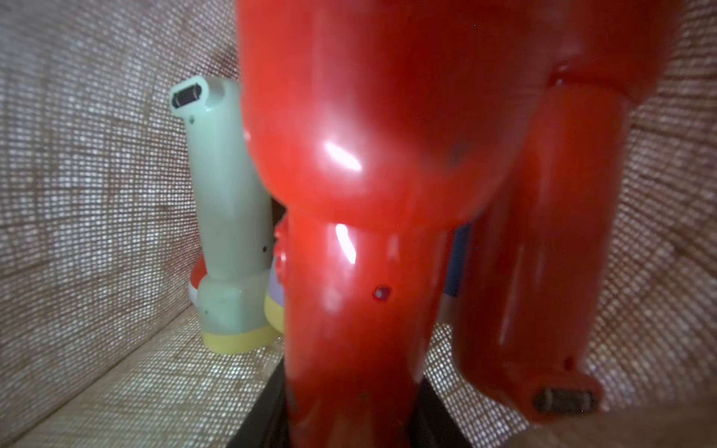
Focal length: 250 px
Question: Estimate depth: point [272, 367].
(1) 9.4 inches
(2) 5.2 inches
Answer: 2

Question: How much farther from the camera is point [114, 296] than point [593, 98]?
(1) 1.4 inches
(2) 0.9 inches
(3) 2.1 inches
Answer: 3

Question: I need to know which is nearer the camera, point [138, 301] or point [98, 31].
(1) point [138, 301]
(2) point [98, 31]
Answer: 2

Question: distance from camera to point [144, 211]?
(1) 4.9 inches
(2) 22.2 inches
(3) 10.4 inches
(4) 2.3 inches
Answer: 1

